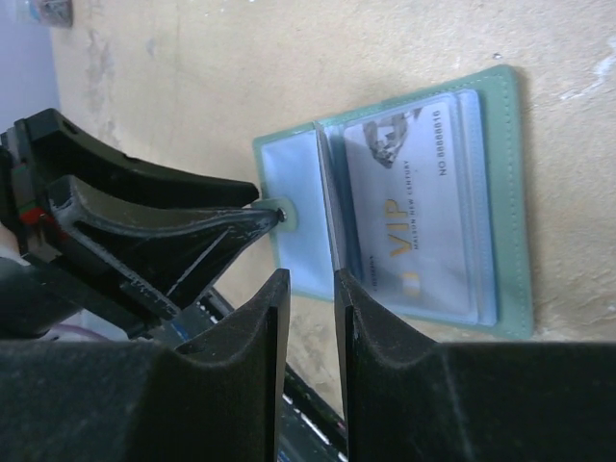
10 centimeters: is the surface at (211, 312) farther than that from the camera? Yes.
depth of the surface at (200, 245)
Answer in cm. Approx. 20.6 centimeters.
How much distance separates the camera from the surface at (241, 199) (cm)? Approx. 24.1 centimeters.
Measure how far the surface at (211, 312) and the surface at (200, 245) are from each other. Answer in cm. Approx. 16.8 centimeters.
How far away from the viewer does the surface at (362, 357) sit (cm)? Approx. 6.9 centimeters.
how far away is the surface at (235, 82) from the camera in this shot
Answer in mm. Approx. 250 millimeters.
